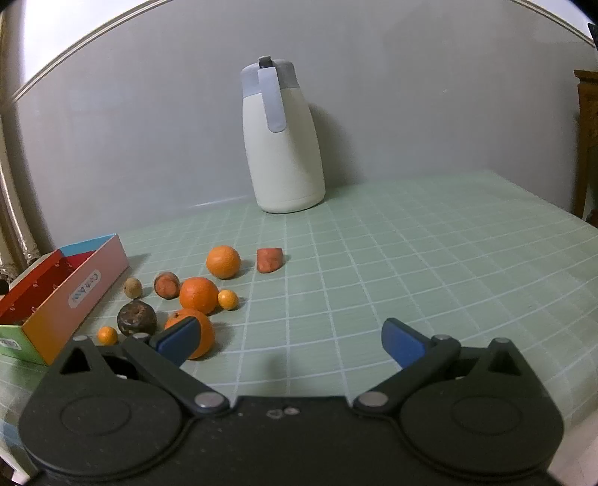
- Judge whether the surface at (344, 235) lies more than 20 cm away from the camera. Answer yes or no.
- Yes.
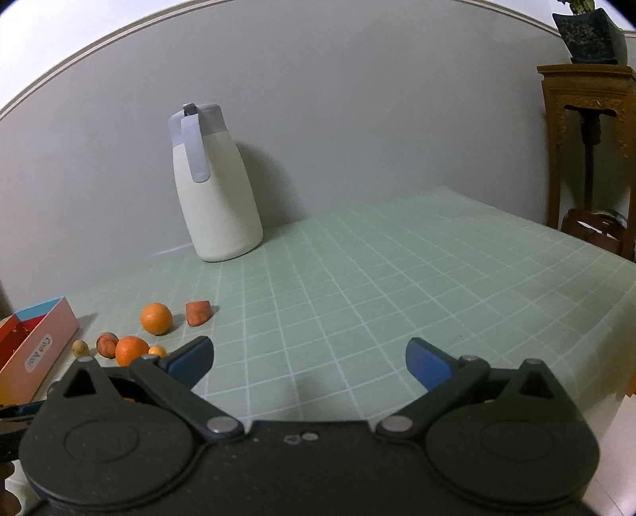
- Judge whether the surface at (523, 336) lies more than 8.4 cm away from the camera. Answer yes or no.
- Yes.
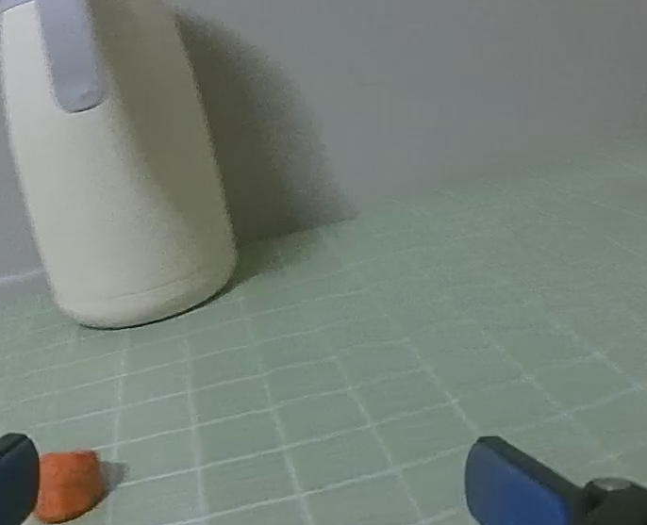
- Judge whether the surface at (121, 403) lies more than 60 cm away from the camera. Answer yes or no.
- No.
